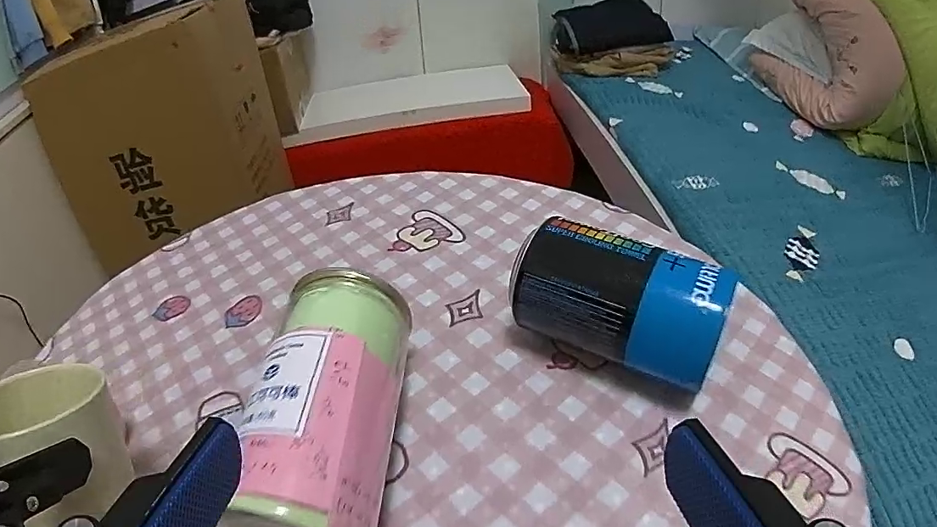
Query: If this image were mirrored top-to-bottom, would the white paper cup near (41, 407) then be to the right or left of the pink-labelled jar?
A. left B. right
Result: A.
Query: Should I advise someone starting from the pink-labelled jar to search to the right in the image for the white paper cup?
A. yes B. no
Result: B.
